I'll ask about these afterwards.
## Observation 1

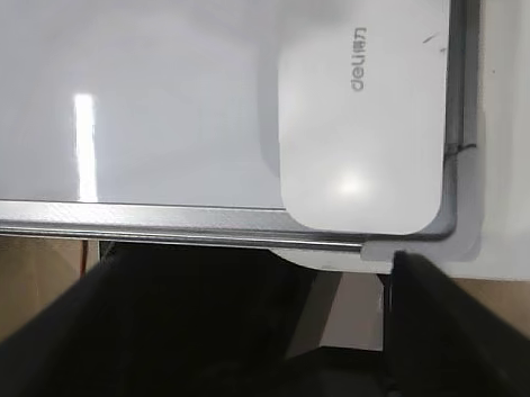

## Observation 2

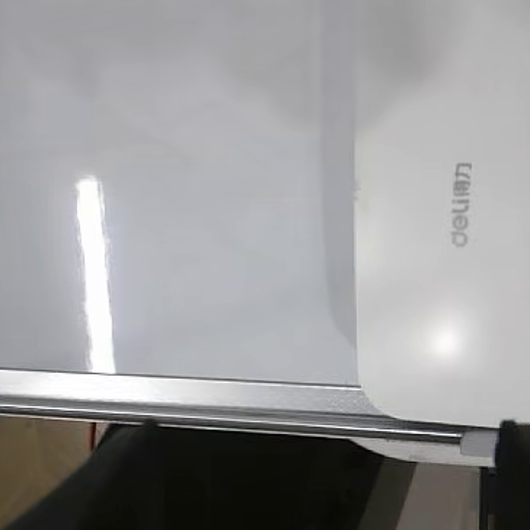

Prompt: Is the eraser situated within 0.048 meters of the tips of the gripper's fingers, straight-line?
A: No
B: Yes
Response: A

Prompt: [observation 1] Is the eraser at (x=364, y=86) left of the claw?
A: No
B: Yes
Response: A

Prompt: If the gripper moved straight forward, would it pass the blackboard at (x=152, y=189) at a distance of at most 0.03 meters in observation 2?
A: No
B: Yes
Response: A

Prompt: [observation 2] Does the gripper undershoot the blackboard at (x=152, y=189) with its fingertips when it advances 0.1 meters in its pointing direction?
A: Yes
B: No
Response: A

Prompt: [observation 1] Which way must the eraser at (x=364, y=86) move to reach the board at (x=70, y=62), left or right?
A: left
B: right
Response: A

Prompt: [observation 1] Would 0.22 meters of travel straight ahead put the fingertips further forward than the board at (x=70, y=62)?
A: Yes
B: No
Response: A

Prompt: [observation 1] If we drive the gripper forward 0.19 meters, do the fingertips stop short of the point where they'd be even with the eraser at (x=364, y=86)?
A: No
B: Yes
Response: A

